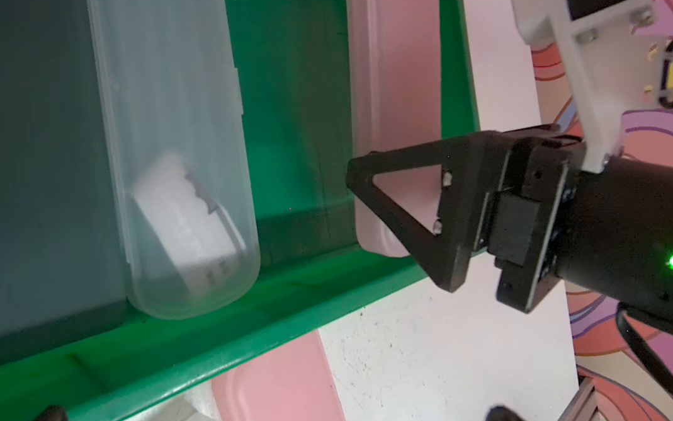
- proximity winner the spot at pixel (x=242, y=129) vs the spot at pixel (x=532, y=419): the spot at pixel (x=242, y=129)
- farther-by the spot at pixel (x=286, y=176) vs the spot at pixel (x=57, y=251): 0.126 m
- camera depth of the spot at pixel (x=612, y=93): 0.201 m
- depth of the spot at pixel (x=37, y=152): 0.150 m
